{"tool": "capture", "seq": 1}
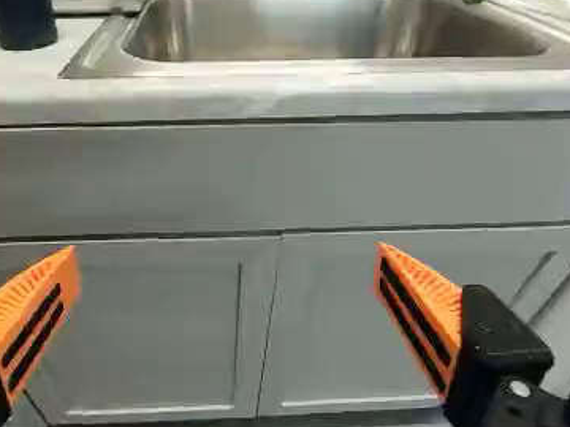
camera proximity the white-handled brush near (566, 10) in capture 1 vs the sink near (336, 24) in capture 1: The white-handled brush.
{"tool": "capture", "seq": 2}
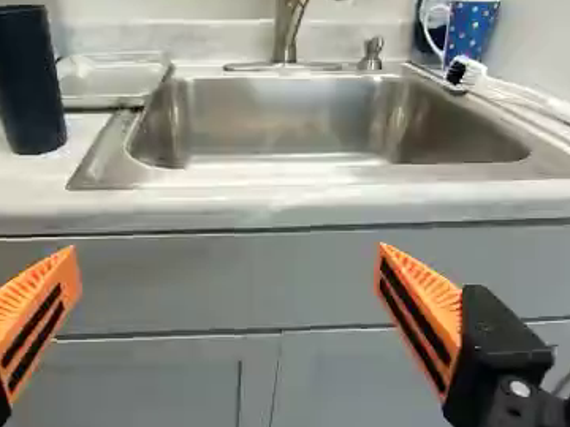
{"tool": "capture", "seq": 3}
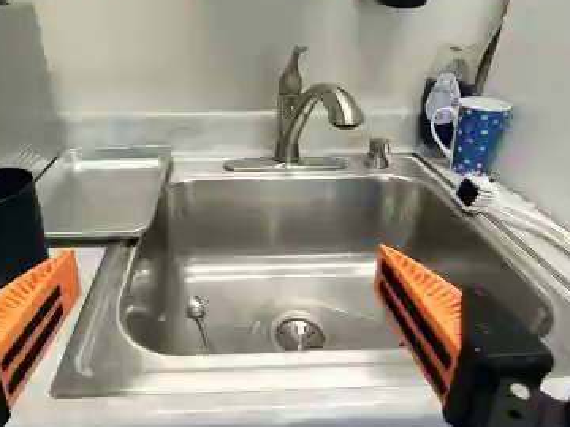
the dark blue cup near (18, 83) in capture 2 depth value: 37.5 cm.
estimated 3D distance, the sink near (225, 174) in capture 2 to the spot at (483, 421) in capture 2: 34.3 cm.
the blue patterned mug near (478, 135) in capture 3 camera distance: 77.3 cm.
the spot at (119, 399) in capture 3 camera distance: 36.3 cm.
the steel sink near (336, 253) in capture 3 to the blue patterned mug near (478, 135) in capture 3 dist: 36.0 cm.
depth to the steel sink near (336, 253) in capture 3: 86.1 cm.
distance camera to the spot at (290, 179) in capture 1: 43.3 cm.
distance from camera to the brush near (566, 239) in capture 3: 62.4 cm.
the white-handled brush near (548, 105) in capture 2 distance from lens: 63.3 cm.
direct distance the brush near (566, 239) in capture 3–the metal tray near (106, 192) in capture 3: 74.2 cm.
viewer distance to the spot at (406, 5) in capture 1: 75.6 cm.
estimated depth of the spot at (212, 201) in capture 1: 43.6 cm.
